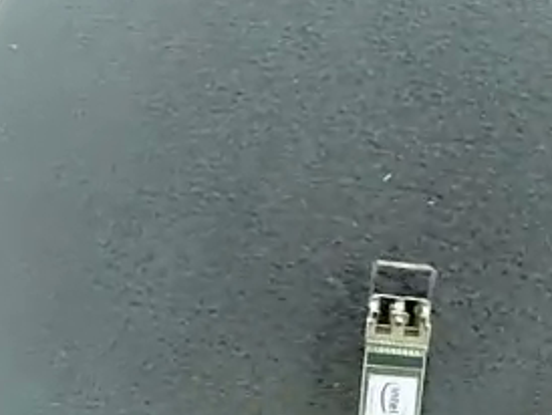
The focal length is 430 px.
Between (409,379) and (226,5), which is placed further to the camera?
(226,5)

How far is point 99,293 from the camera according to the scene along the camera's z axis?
11.4 centimetres

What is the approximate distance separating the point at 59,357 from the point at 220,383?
0.184 ft

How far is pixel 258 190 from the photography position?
108 mm

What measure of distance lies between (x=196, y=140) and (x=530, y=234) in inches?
3.58

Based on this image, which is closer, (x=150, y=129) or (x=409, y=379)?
(x=409, y=379)

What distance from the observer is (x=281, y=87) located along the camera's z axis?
112mm

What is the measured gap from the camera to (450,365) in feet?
0.296

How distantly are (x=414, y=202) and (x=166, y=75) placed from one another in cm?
8.1

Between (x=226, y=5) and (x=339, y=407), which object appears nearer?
(x=339, y=407)

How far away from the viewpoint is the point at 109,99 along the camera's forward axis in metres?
0.124

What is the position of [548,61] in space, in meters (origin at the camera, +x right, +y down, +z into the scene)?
(0.072, -0.046, 0.098)

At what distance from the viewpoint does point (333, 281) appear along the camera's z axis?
100 mm

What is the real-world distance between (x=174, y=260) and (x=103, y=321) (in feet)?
0.095

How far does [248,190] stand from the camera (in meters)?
0.108

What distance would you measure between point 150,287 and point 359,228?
0.058 meters

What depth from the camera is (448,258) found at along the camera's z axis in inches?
3.73

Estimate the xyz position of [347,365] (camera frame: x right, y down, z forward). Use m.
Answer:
(0.016, 0.038, 0.096)

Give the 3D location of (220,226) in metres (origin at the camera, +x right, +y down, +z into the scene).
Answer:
(-0.014, 0.004, 0.109)

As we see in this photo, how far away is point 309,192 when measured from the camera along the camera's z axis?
0.105m

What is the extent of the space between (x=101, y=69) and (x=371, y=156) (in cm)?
9.3
